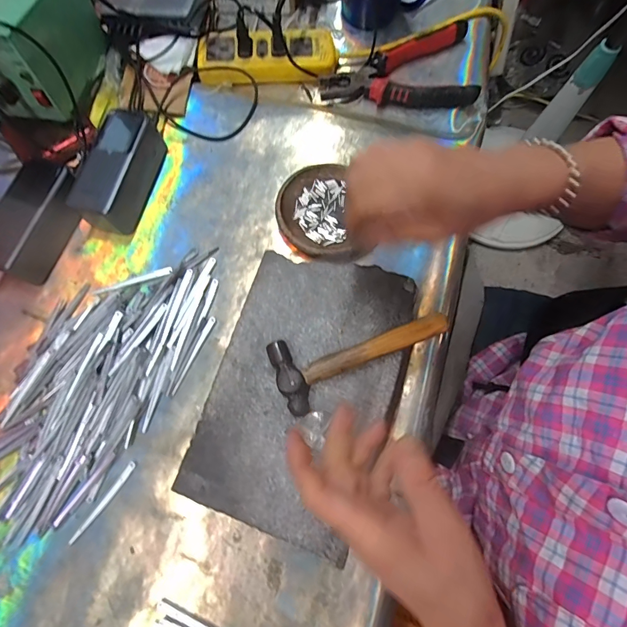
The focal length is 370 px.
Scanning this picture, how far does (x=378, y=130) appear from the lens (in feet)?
1.50

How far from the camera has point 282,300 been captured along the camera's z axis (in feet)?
1.13

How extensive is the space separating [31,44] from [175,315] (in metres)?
0.30

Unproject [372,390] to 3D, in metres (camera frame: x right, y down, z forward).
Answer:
(0.052, 0.068, 0.321)

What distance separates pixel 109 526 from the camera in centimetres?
34.4

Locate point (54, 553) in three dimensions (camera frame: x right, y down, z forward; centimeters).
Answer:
(-24.5, 22.6, 33.5)

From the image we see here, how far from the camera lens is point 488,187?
0.837ft

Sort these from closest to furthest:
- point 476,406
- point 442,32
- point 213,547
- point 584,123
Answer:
point 213,547
point 476,406
point 442,32
point 584,123

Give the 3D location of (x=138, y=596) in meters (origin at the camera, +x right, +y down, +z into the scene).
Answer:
(-0.161, 0.260, 0.326)

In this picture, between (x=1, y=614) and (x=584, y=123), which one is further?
(x=584, y=123)

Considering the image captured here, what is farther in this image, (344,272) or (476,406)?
(476,406)

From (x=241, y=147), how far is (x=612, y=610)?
505 mm

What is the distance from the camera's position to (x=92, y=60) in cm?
46.9

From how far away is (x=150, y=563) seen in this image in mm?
334

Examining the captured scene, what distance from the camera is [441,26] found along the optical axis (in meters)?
0.50

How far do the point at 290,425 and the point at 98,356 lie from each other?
20.9 cm

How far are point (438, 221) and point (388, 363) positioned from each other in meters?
0.13

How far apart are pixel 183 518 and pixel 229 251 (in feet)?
0.92

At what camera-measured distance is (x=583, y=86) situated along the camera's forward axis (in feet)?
2.31

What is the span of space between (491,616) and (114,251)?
461 millimetres

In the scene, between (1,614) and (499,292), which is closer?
(1,614)

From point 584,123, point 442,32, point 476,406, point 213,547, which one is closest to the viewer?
point 213,547

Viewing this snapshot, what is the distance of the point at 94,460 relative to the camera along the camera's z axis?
352 millimetres
